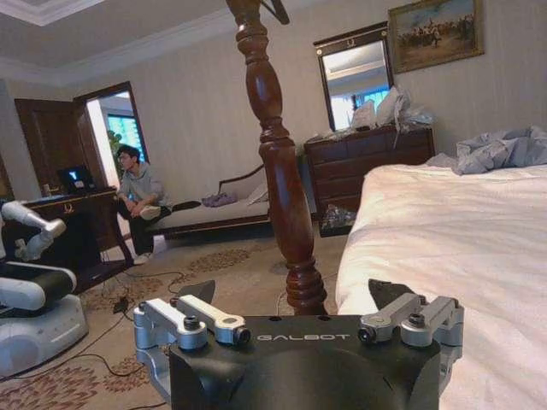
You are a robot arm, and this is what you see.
Input: From this vantage point, how far off is the spot at pixel (174, 236) in m? Return JSON.
Output: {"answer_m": 4.10}
Input: farther from camera: the spot at pixel (409, 34) or the spot at pixel (24, 271)? Return JSON.
Output: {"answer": "spot at pixel (409, 34)"}
Input: Straight-line distance, the spot at pixel (154, 60) to the spot at pixel (409, 34) in m? Return JSON.
Output: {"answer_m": 2.79}
Input: Based on this photo, what's the distance between the spot at pixel (24, 271) and the spot at pixel (302, 50) in m? Return JSON.
Output: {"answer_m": 3.05}
Input: Next, the distance between the spot at pixel (174, 236) and the spot at pixel (48, 183). [m] Return JSON.
Output: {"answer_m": 1.52}
